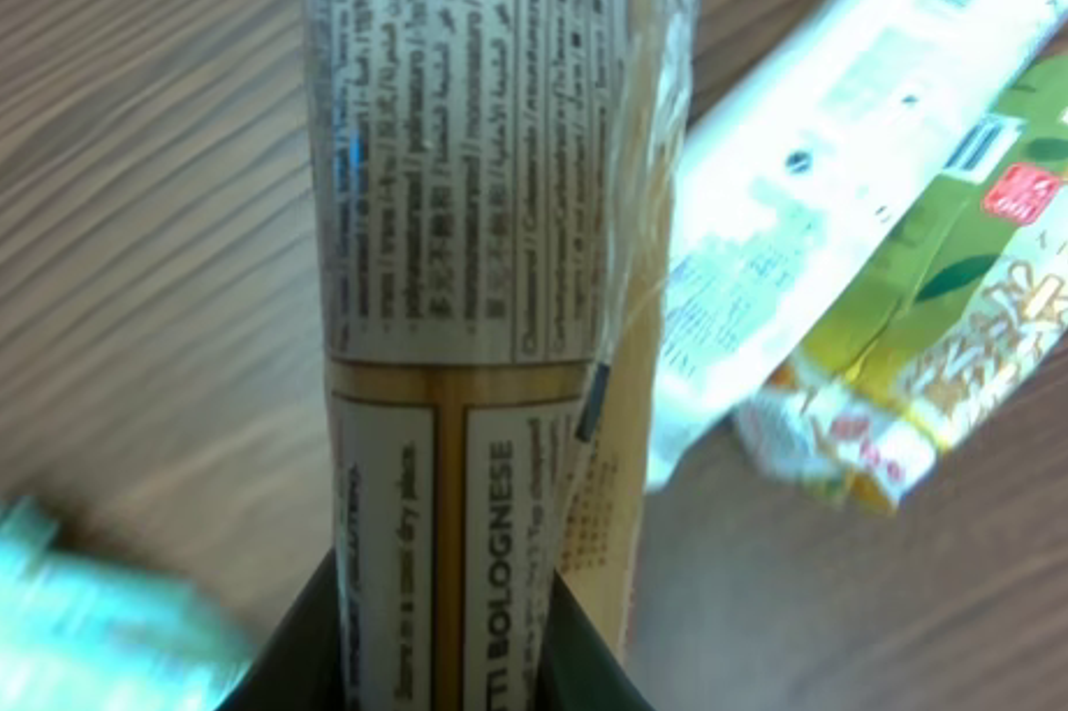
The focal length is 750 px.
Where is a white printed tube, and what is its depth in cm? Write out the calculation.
Position in the image: (816, 156)
Edge pixels: (733, 93), (892, 224)
Size in the image = sqrt((892 - 733)**2 + (224 - 93)**2) = 206 px
Actual size ~ 5.7 cm
Distance = focal length * actual size / size in the image = 750 * 5.7 / 206 = 20.8 cm
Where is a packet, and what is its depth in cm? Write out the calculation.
Position in the image: (1048, 204)
Edge pixels: (893, 231), (1039, 363)
Size in the image = sqrt((1039 - 893)**2 + (363 - 231)**2) = 197 px
Actual size ~ 5.2 cm
Distance = focal length * actual size / size in the image = 750 * 5.2 / 197 = 19.8 cm
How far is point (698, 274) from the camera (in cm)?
21.7
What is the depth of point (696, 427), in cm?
22.5
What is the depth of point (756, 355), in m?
0.216
